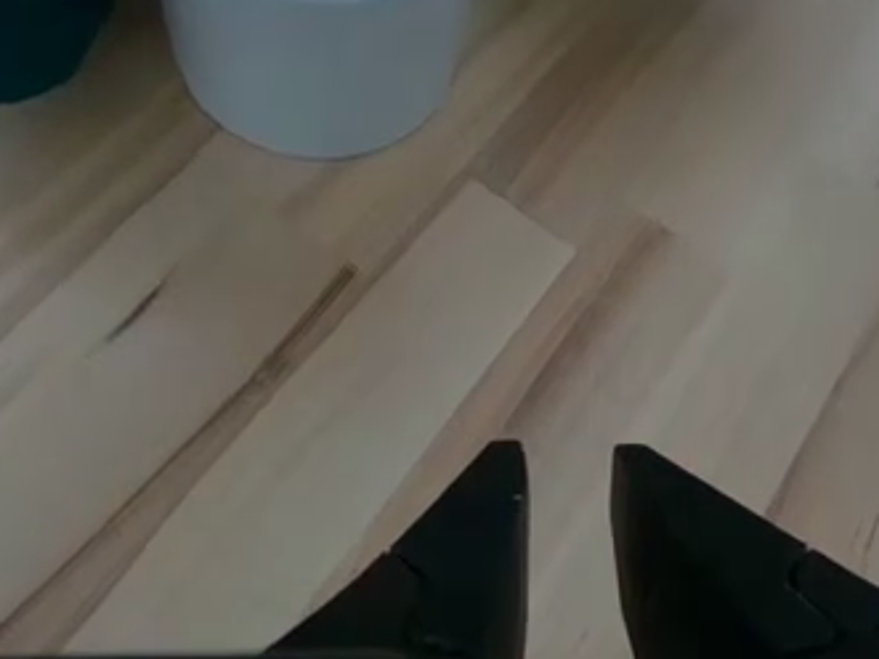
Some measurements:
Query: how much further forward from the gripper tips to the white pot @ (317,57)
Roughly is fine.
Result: Roughly 14 cm.
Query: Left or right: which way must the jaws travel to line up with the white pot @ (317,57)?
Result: Left.
